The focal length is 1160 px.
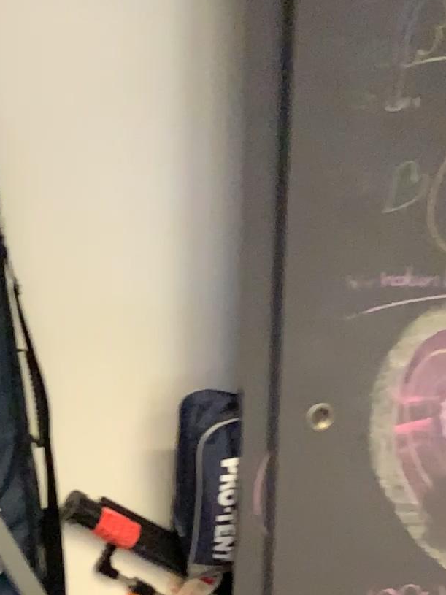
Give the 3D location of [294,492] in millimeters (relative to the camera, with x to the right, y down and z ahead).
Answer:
(117, 320, 1898)

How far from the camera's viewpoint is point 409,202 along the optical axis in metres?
1.89

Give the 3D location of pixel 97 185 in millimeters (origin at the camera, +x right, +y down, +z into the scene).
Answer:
(-214, -188, 1985)

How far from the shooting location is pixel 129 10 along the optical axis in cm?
196

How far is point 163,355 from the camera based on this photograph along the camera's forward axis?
209 cm

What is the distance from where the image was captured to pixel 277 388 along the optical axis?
1854mm

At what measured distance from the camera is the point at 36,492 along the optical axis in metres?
1.96

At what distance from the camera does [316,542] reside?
1.93 meters

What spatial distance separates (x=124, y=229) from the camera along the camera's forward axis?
2.02 metres

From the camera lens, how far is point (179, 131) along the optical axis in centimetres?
203

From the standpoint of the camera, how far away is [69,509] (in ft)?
6.75

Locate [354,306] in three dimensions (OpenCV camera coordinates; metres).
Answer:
(0.21, 0.02, 1.88)
